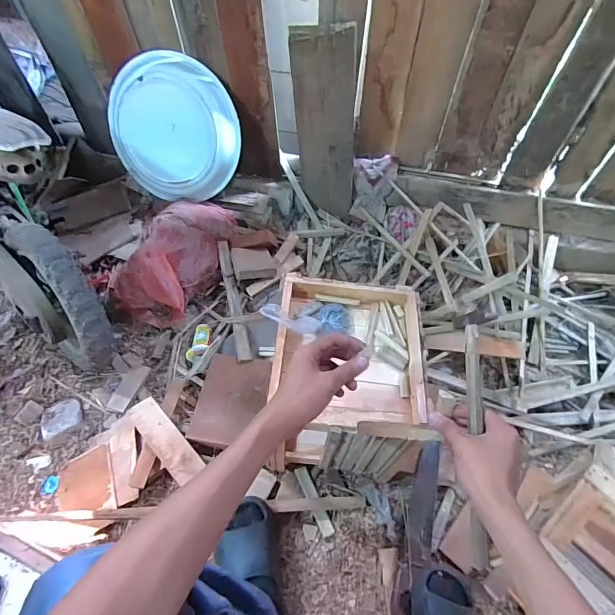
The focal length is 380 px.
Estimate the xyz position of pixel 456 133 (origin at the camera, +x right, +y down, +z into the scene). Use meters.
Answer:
(0.411, -0.480, 1.054)

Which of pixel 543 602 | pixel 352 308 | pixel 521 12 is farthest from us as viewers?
pixel 521 12

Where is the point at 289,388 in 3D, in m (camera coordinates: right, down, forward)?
(-0.018, 0.082, 0.390)

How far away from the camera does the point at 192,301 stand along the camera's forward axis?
106.7cm

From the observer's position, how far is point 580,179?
1.066m

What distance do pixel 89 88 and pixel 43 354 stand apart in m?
0.775

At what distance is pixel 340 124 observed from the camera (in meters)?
1.028

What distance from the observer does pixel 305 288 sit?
2.260ft

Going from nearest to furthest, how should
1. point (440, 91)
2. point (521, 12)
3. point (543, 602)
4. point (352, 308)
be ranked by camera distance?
point (543, 602) → point (352, 308) → point (521, 12) → point (440, 91)

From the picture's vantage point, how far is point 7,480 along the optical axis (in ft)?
2.644

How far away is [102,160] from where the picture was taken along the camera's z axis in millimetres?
1311

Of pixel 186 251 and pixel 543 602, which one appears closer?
pixel 543 602

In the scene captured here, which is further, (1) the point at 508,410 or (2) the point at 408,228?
(2) the point at 408,228

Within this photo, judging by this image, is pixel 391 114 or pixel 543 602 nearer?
pixel 543 602

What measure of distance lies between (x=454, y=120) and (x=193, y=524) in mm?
1107

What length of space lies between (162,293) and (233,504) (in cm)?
73.7

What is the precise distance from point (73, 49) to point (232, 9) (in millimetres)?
484

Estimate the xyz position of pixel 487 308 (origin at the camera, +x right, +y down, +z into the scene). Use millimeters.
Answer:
(451, 2, 956)

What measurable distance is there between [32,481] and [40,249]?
1.597 ft

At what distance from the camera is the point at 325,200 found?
1219 mm

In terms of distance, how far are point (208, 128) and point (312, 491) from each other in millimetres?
932

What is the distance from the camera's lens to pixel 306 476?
77.6cm

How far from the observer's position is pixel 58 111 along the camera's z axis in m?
1.286
